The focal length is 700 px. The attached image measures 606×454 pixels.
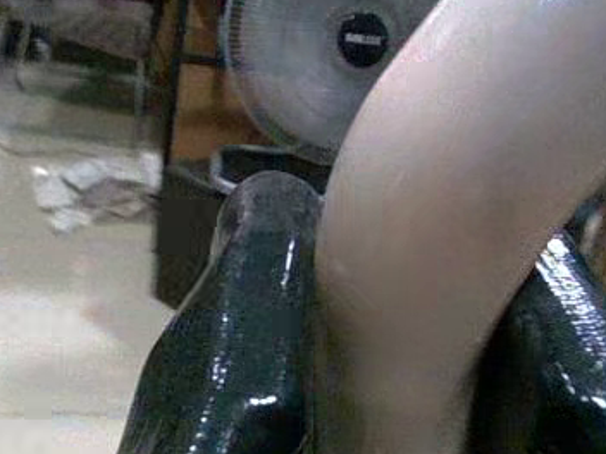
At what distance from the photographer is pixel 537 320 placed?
62mm

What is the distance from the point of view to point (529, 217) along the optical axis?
0.200 feet

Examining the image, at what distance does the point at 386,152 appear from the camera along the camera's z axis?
6.5 centimetres

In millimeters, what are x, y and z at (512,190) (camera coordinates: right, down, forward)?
(18, -3, 60)

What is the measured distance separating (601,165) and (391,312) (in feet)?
0.08

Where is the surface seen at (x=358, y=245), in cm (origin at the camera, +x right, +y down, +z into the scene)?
(0.5, 0.2, 6.7)

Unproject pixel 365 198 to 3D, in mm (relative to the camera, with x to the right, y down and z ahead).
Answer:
(6, -3, 66)

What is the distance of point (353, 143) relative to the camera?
72 mm

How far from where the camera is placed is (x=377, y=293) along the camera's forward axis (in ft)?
0.22

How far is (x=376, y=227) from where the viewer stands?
0.214ft

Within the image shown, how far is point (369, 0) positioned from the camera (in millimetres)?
1078

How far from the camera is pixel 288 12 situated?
1066mm

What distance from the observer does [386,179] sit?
2.53 inches
